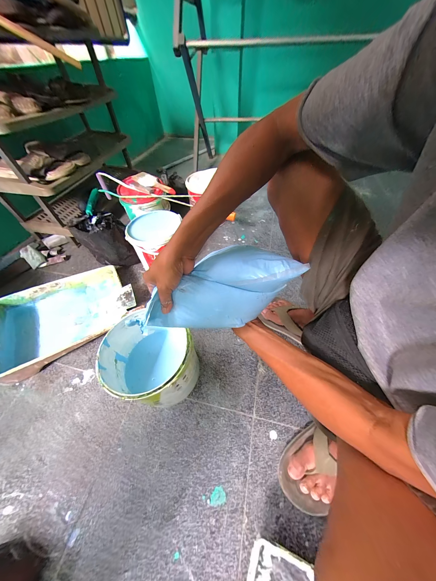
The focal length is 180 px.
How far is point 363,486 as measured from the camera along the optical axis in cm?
18.1

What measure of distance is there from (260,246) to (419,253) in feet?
2.10

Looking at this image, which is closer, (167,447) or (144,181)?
(167,447)

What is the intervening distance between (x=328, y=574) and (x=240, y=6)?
6.278ft

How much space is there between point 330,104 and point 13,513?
0.84 metres

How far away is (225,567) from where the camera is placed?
0.32 metres

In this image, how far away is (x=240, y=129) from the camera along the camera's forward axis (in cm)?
125.9

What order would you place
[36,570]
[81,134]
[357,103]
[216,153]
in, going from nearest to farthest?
[357,103], [36,570], [81,134], [216,153]

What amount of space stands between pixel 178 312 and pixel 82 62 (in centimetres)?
172.9

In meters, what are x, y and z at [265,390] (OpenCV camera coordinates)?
(0.123, 0.258, 0.473)

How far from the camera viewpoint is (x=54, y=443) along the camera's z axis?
0.43 meters

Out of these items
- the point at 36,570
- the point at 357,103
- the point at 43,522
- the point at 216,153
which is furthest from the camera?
the point at 216,153

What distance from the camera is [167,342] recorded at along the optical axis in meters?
0.48

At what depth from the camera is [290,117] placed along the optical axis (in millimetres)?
252

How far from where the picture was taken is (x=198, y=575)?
1.020 feet

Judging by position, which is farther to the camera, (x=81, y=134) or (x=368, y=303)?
(x=81, y=134)

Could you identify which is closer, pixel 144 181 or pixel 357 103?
pixel 357 103

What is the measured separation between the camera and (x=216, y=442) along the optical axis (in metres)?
0.41

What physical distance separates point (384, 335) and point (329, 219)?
198 millimetres

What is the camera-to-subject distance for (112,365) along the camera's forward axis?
1.323 feet

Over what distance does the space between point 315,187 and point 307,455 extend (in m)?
0.50

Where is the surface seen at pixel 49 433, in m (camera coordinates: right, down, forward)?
(-0.402, 0.340, 0.439)

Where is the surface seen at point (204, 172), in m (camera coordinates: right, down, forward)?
(-0.059, -0.533, 0.834)
